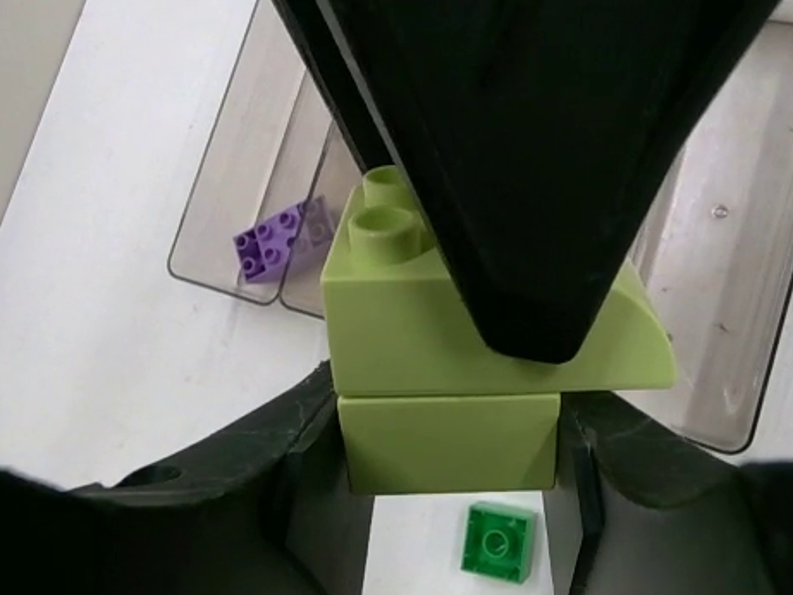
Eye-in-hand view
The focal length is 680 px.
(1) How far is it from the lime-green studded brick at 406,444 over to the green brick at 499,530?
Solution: 25.1 centimetres.
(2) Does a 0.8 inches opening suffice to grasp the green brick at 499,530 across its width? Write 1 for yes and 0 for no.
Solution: 0
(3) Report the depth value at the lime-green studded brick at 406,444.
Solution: 9.9 centimetres.
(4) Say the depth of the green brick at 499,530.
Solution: 32.9 centimetres.
